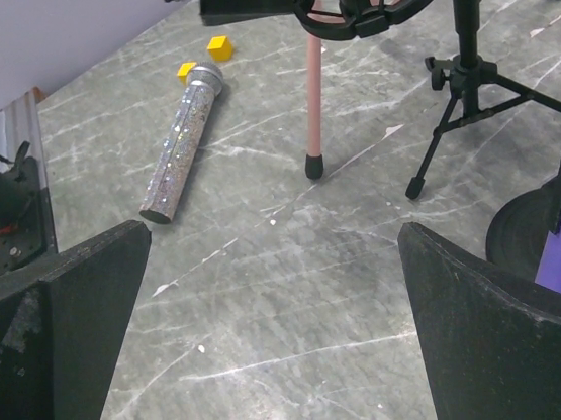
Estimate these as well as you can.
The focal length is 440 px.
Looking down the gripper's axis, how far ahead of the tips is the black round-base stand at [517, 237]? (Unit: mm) 110 mm
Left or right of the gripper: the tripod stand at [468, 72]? Right
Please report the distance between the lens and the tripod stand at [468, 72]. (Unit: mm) 378 mm
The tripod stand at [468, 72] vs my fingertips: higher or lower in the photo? Higher
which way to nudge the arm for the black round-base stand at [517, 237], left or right Right
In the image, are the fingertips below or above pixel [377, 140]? Below
